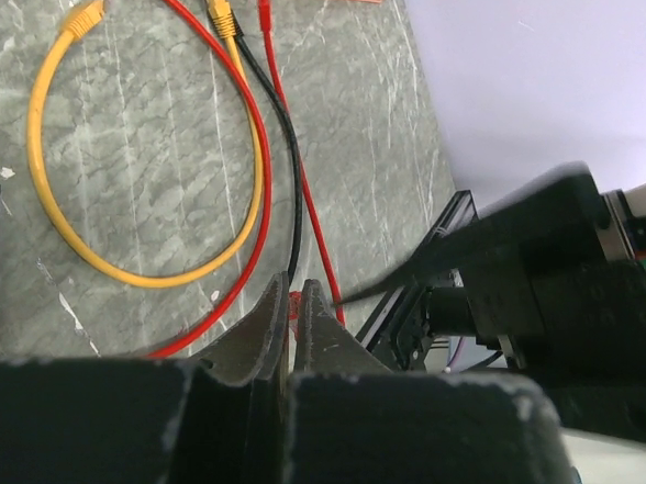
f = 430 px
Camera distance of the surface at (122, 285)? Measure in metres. 0.247 m
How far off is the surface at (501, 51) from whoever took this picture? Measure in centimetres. 62.9 cm
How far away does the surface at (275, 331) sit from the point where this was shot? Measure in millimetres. 95 mm
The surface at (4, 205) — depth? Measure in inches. 8.0 in
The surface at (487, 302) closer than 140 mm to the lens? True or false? False
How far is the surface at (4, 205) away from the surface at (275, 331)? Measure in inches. 7.2 in
